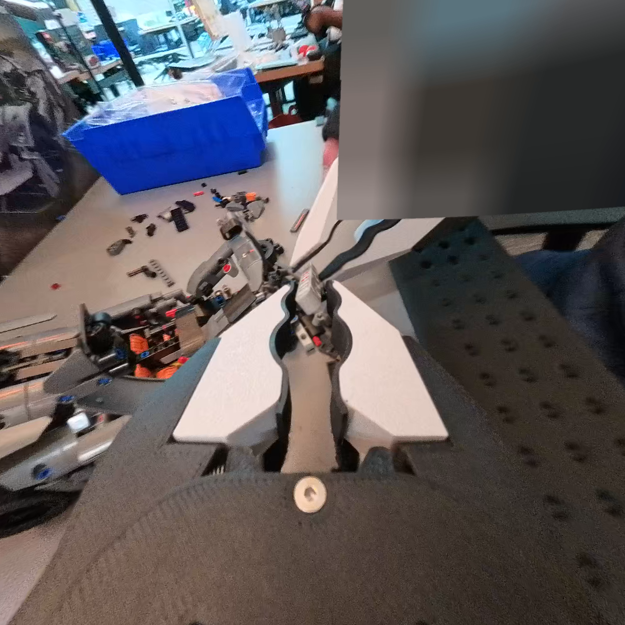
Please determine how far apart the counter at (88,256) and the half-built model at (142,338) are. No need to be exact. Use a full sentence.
distance from the counter at (88,256) to the half-built model at (142,338) is roughly 25 centimetres
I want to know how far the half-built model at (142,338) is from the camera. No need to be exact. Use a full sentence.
The z-distance from the camera to the half-built model at (142,338) is 21 centimetres.
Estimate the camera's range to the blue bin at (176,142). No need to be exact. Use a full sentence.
The blue bin at (176,142) has a depth from the camera of 41 centimetres.
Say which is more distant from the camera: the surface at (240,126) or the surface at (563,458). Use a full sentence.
Of the surface at (240,126) and the surface at (563,458), the one sitting further away is the surface at (240,126).
